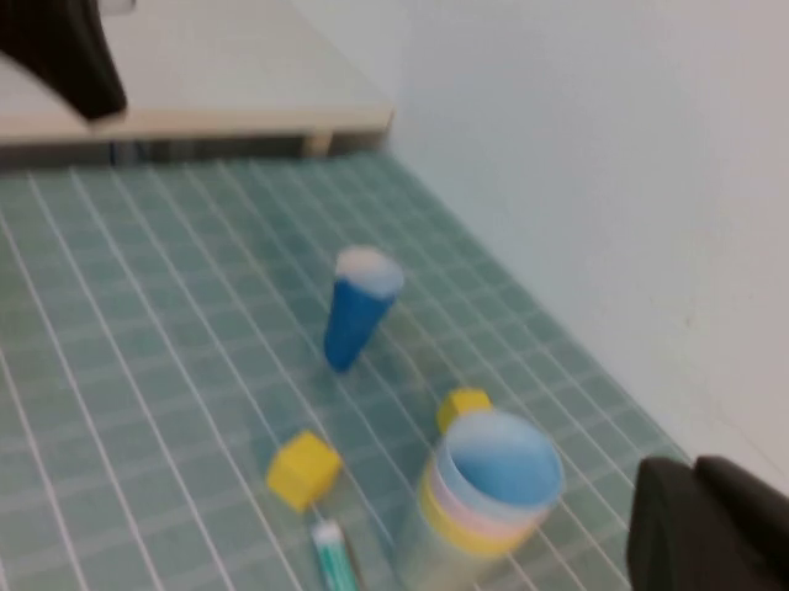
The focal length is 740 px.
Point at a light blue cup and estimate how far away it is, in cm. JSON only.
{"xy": [499, 467], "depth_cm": 49.4}
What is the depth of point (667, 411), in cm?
69.0
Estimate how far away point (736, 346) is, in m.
0.629
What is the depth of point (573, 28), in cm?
70.0
